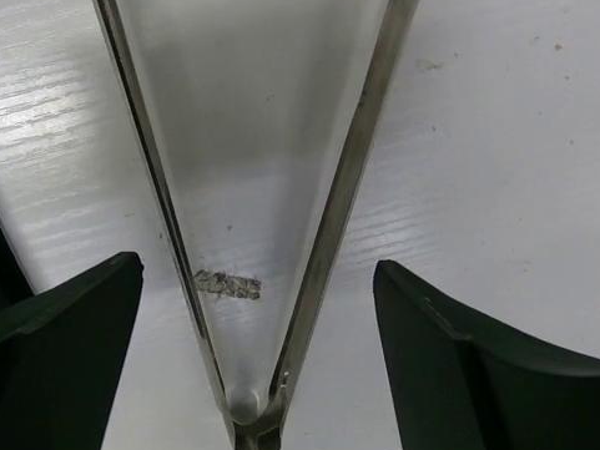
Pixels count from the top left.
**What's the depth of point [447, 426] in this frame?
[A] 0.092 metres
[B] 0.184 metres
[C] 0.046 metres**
[A] 0.092 metres

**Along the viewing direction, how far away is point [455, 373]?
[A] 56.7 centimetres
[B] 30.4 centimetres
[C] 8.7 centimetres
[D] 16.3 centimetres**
[C] 8.7 centimetres

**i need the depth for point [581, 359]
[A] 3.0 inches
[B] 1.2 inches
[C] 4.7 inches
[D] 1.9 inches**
[A] 3.0 inches

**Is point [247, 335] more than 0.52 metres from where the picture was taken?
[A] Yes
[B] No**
[B] No

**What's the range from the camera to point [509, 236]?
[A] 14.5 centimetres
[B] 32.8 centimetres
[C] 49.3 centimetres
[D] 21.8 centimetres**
[D] 21.8 centimetres

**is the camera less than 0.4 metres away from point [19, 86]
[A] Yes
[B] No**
[A] Yes

